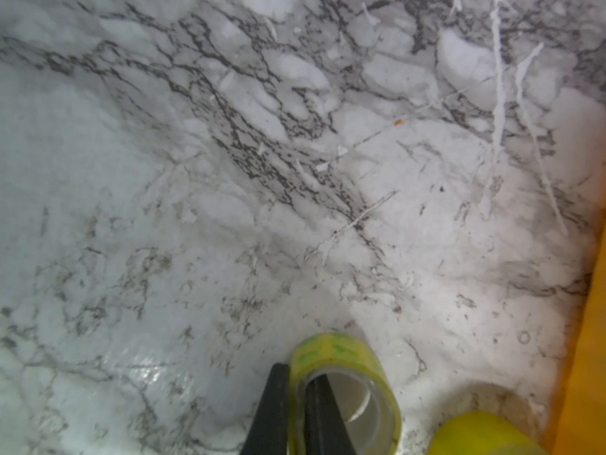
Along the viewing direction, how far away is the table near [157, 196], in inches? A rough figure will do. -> 3 inches.
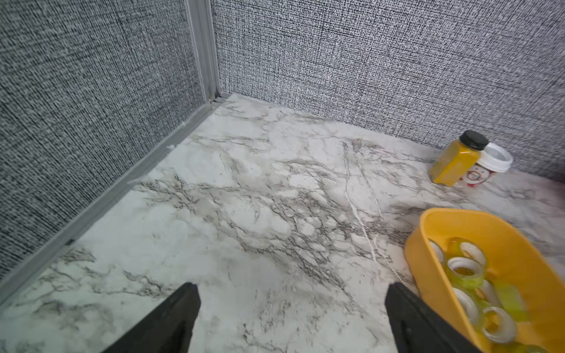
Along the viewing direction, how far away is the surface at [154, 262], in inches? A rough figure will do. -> 10 inches.
